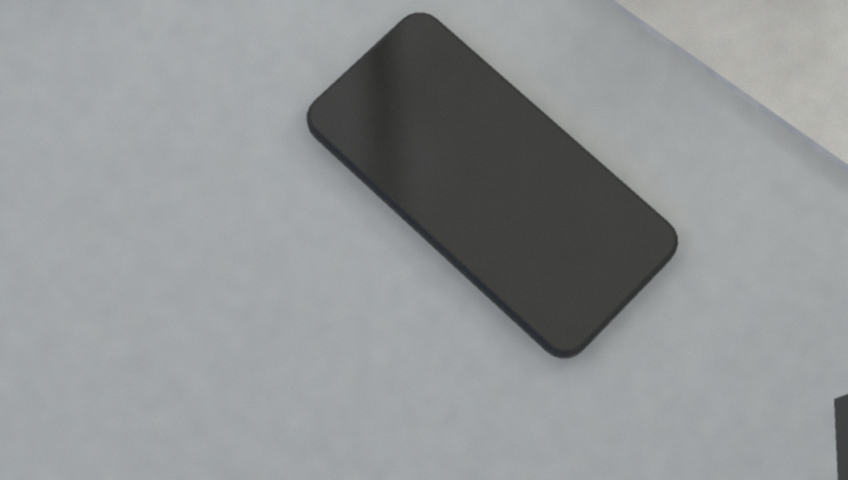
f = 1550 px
Next: overall length of the phone. [meters] Answer: ~0.154 meters
Verify: width of the phone > 0.05 meters? Yes or no? Answer: yes
How far from the camera would you say the phone is in meters? Answer: ~0.645 meters
